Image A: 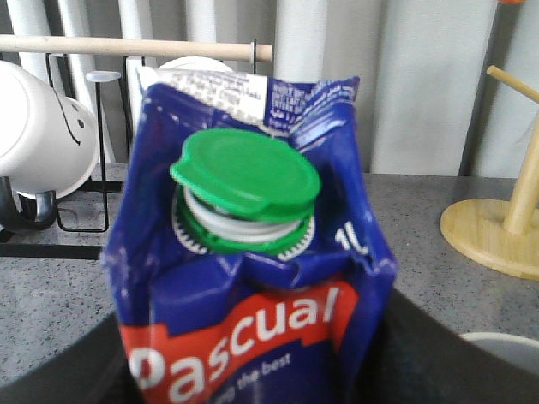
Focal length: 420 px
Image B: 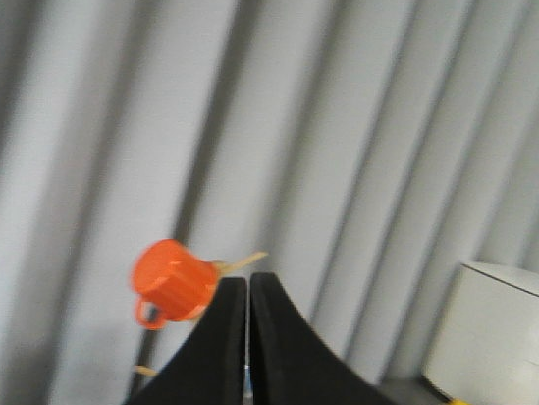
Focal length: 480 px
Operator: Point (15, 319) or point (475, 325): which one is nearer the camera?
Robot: Point (15, 319)
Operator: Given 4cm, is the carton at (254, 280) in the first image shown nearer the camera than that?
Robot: No
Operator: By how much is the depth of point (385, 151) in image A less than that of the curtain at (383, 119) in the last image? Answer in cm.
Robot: 22.3cm
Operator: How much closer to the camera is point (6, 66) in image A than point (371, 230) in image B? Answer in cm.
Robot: 51.4cm
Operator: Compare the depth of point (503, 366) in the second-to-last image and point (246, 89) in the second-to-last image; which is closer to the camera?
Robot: Point (503, 366) in the second-to-last image
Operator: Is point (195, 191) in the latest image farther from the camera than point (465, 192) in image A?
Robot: Yes
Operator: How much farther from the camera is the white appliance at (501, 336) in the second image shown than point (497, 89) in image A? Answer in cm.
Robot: 34.5cm
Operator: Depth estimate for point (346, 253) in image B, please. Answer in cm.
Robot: 81.5cm
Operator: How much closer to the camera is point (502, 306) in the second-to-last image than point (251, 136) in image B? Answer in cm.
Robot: 32.5cm
